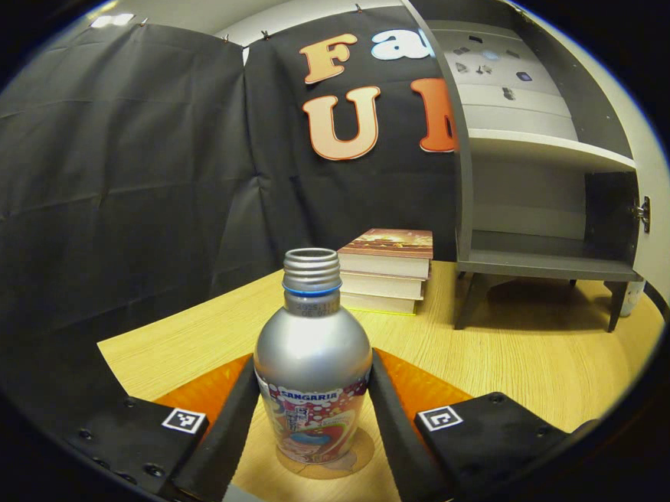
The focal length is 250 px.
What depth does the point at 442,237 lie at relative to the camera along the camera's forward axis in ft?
2.332

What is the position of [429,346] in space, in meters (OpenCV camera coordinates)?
(0.152, 0.171, 0.342)

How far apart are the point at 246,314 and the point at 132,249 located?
0.481 meters

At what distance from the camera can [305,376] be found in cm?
9.3

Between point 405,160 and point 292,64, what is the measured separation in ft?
2.344

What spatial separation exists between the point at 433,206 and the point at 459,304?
0.368 m

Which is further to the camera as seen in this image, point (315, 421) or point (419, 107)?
point (419, 107)

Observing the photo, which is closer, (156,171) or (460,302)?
(460,302)

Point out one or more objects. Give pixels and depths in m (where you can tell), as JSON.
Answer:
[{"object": "grey open-fronted cabinet", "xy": [543, 197]}, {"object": "pale wood desk", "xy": [512, 357]}, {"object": "printed label", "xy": [313, 422], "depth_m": 0.099}, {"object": "round cork-coloured coaster", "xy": [321, 472]}]

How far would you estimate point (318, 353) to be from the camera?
97 mm

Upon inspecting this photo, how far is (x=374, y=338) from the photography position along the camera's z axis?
0.378 meters

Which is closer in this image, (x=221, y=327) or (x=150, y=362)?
(x=150, y=362)

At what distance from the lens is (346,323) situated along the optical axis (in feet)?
0.363

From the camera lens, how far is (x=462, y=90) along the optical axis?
0.449 m

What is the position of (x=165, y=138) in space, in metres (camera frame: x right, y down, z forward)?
(-0.560, -0.429, 0.588)

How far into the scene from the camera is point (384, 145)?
2.327ft

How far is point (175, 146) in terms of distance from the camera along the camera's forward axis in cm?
62.9

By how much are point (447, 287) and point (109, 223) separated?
94.7 cm
